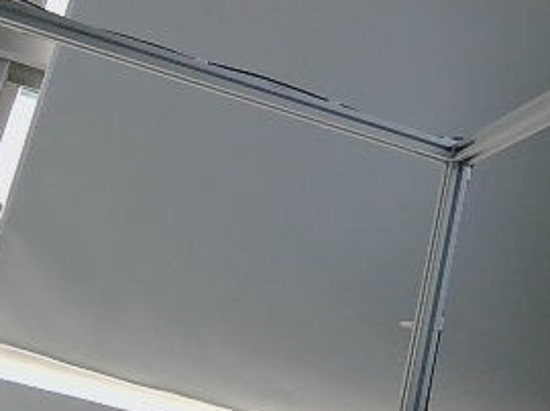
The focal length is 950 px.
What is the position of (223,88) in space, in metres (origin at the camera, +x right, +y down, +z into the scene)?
(-0.076, -0.172, 1.383)

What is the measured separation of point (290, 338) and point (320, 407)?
201 mm

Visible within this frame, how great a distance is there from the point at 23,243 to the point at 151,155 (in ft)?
1.333

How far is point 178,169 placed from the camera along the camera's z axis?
2556mm

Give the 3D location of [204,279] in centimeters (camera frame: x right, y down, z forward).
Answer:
(-18.8, 19.8, 252.9)

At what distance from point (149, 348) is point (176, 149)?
1.761 feet

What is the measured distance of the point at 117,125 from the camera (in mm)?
2536

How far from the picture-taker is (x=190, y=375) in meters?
2.481

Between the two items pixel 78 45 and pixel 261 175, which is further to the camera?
pixel 261 175

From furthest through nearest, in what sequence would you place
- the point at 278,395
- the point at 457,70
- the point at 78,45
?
the point at 457,70 > the point at 278,395 > the point at 78,45

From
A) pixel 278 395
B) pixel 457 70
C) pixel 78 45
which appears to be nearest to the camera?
pixel 78 45

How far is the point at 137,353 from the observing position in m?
2.459

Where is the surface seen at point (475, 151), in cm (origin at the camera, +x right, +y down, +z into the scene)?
(29.5, -8.0, 139.5)

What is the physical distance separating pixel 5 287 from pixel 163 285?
0.404m

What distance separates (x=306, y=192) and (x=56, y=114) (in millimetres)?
711

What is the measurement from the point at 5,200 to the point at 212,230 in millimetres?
548

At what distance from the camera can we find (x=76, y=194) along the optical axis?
2.485m

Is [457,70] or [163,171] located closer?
[163,171]

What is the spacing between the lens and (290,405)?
253.5 centimetres

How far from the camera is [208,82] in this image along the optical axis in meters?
1.376

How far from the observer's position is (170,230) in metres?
2.528

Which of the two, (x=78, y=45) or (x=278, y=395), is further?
(x=278, y=395)

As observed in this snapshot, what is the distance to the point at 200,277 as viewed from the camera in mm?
2528
